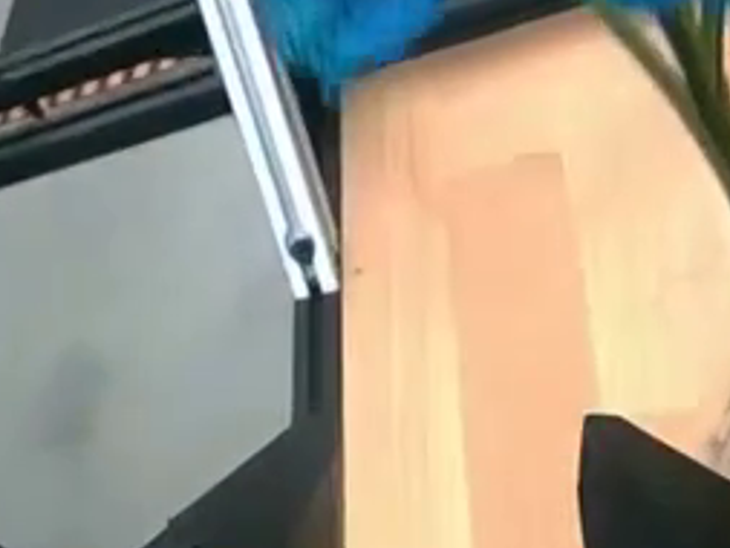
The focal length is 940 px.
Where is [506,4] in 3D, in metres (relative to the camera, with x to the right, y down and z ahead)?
(0.058, -0.111, 0.385)

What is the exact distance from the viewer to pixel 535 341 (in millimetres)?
318

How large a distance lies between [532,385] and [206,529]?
0.812 feet

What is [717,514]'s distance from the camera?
0.254 feet

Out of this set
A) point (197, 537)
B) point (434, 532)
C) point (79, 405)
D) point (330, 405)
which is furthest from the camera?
point (79, 405)

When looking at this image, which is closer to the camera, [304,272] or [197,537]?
[197,537]

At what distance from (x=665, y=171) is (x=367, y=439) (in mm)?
142

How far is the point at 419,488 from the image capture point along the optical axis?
0.307 meters

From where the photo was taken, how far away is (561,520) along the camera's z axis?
28.4 centimetres

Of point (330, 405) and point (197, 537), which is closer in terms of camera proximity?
point (197, 537)

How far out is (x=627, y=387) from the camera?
29.8cm

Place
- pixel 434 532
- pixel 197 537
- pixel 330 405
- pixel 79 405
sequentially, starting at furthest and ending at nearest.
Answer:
pixel 79 405, pixel 330 405, pixel 434 532, pixel 197 537

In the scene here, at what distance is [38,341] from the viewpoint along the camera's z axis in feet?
4.810

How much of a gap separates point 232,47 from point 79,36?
165mm

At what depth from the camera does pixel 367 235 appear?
0.369m

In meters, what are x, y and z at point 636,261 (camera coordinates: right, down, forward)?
(0.093, -0.004, 0.319)

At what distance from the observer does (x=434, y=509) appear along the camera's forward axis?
301 mm

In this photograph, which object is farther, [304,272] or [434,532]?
[304,272]

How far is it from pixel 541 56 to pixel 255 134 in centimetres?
12.2

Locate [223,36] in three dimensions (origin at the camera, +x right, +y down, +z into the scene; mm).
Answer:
(-52, -87, 342)

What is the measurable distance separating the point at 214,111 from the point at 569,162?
16.8 centimetres

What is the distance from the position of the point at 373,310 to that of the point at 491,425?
0.068m

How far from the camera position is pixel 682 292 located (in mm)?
306
